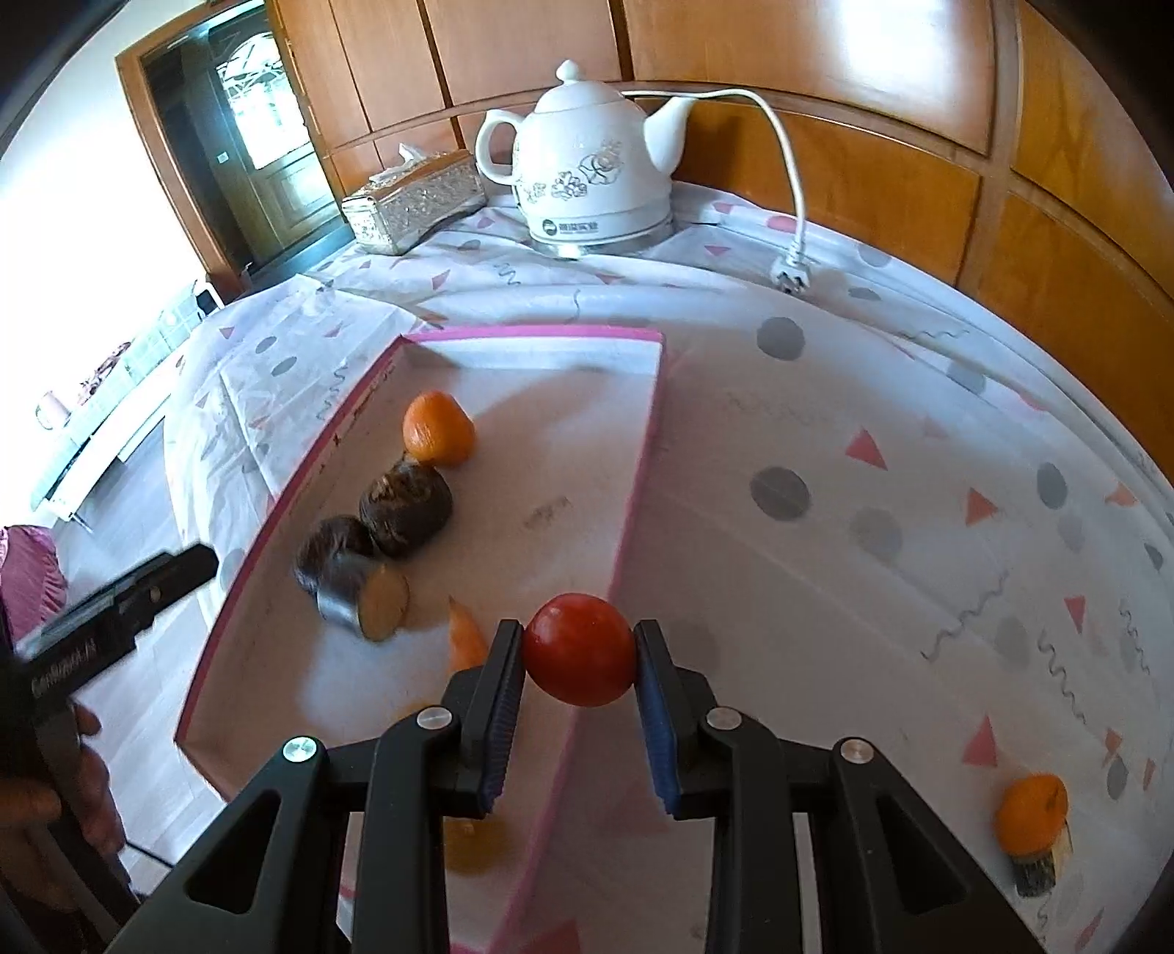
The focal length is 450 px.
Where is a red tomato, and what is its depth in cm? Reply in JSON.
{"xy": [580, 649], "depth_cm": 10.7}
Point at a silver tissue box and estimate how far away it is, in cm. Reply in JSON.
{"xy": [416, 203], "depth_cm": 45.4}
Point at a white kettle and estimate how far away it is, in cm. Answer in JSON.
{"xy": [593, 169], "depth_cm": 29.9}
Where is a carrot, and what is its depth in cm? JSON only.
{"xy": [465, 638], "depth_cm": 17.1}
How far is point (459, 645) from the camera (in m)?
0.17
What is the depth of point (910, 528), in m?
0.18
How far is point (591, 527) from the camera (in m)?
0.20
